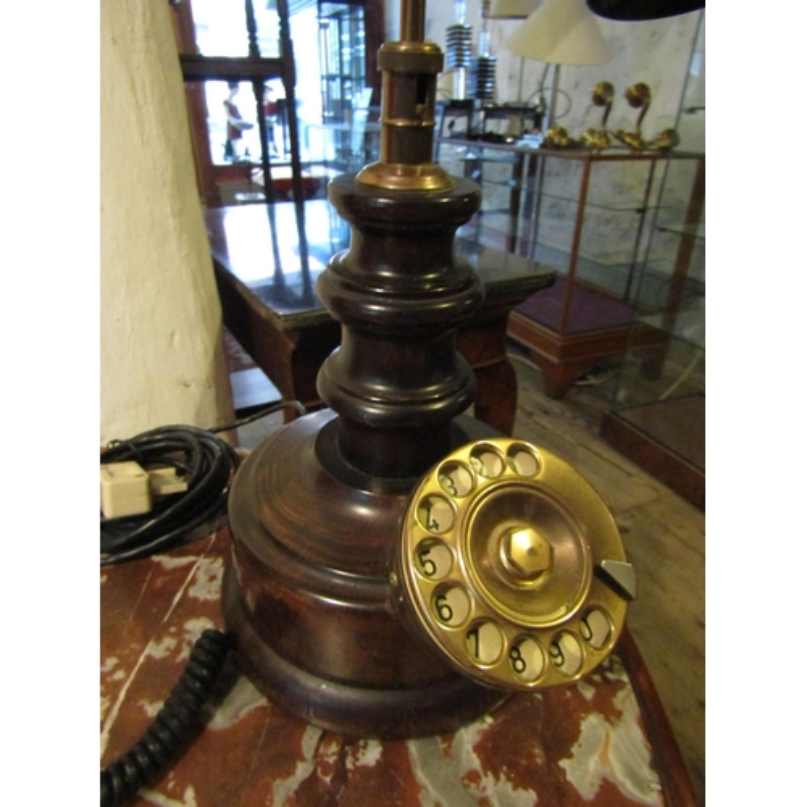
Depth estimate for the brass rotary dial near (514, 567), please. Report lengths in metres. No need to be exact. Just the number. 0.28
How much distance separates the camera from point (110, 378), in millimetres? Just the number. 484
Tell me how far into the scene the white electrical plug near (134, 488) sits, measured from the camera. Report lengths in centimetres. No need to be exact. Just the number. 40
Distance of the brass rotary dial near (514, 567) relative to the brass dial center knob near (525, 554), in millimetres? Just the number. 6
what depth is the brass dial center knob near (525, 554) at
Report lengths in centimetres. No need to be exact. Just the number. 28
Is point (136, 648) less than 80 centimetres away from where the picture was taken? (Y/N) Y
